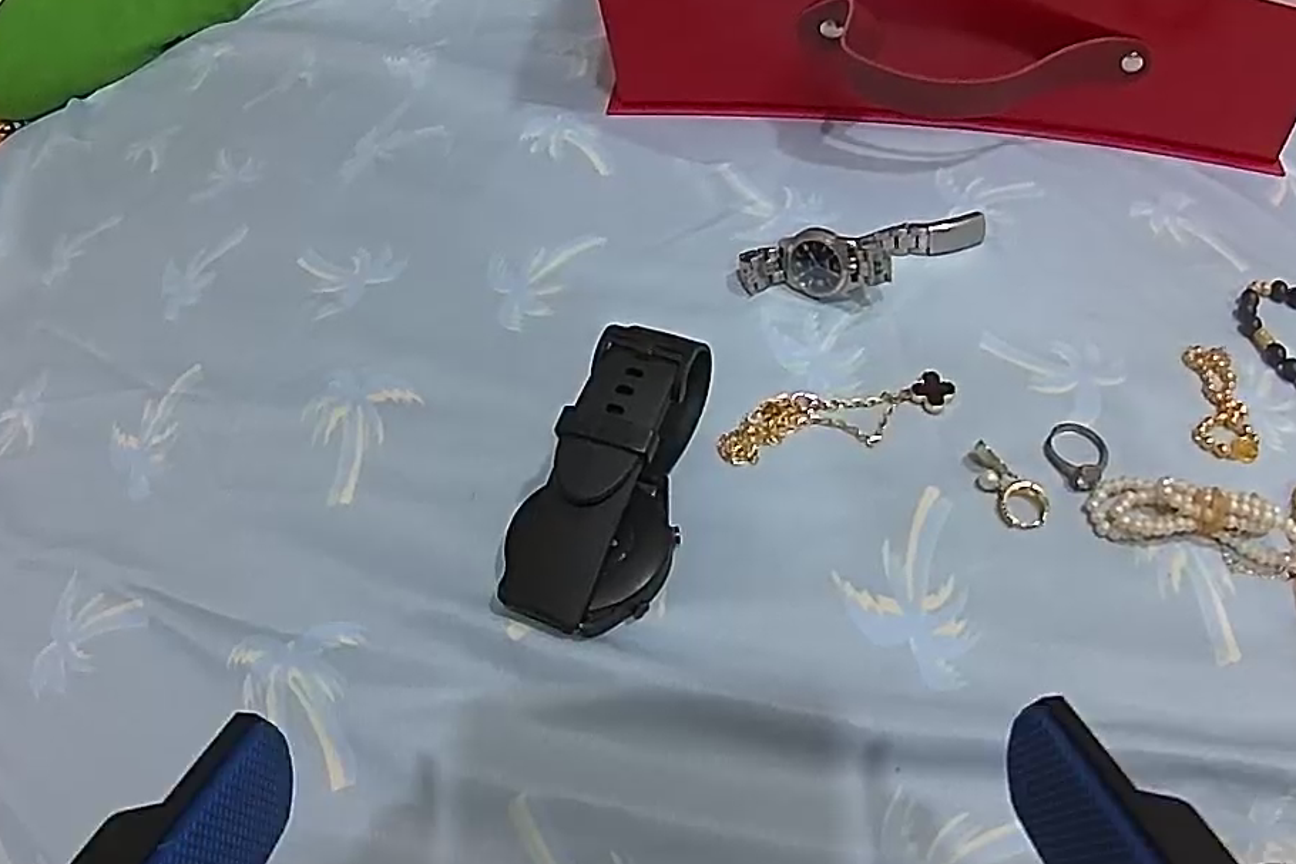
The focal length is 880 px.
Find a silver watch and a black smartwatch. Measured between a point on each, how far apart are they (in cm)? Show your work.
Silver watch: at (819, 259), depth ≈ 28.6 cm
Black smartwatch: at (593, 498), depth ≈ 22.3 cm
Difference across the image ≈ 10.5 cm
Depth difference = 28.6 - 22.3 = 6.3 cm
Straight-line distance = √(difference across the image² + depth difference²) = √(10.5² + 6.3²) = 12.2 cm
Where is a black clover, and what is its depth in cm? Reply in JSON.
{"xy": [819, 417], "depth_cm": 26.4}
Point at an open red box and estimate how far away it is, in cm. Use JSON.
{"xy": [940, 23], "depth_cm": 30.7}
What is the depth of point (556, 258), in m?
0.32
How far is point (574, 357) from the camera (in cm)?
28.9
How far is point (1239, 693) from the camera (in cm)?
19.3
